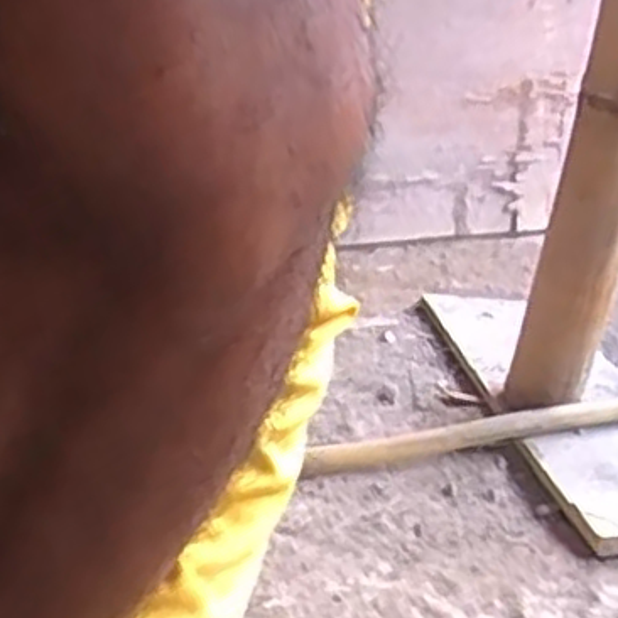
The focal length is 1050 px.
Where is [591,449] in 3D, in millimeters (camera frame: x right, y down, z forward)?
(243, 121, 891)

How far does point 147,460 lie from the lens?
0.238 metres

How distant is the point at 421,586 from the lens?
71.2cm

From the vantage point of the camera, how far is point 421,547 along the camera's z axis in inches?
29.88

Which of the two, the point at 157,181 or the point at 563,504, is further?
the point at 563,504

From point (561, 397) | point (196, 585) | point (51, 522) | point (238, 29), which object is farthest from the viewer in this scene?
point (561, 397)

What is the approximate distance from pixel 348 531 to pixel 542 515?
0.156 meters

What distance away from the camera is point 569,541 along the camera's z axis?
0.773 metres

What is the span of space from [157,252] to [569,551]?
63.7cm

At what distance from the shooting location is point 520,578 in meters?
0.723

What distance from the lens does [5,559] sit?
267 mm

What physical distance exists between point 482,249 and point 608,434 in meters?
0.642

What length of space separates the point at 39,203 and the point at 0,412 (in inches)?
2.27

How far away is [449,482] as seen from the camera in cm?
85.4

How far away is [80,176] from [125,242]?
15mm

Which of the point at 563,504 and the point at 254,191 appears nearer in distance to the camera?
the point at 254,191

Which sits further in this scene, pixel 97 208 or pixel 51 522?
pixel 51 522

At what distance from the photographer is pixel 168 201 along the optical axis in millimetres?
184

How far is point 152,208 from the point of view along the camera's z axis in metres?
0.185

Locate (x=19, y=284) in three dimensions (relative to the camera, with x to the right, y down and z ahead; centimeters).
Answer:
(-5.5, -0.5, 20.2)

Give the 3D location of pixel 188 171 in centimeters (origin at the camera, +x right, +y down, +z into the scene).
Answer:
(-2.1, -2.4, 18.0)

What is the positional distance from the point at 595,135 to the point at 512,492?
297 mm

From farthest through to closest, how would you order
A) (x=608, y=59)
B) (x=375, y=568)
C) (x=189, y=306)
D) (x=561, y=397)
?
1. (x=561, y=397)
2. (x=608, y=59)
3. (x=375, y=568)
4. (x=189, y=306)
